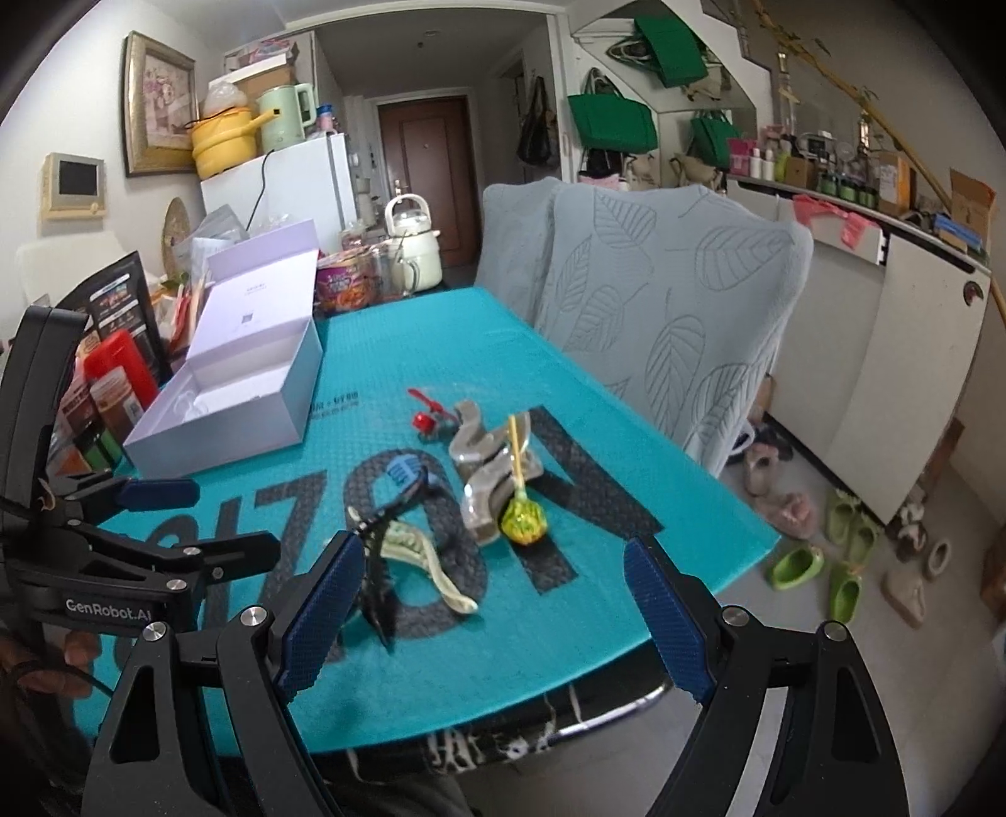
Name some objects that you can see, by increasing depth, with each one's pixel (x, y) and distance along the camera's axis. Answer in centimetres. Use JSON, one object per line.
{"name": "black hair clip", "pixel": [377, 602], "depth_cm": 20.6}
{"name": "yellow lollipop", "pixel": [524, 521], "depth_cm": 22.0}
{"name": "gray covered chair", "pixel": [679, 302], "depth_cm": 40.4}
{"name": "white cardboard box", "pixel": [244, 388], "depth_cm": 45.7}
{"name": "white electric kettle", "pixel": [416, 266], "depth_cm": 60.7}
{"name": "green clog", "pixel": [805, 561], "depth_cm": 83.9}
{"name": "gray covered chair", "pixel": [515, 259], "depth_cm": 88.2}
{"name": "green handbag", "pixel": [604, 119], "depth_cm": 137.4}
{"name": "green handbag", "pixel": [711, 130], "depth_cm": 146.0}

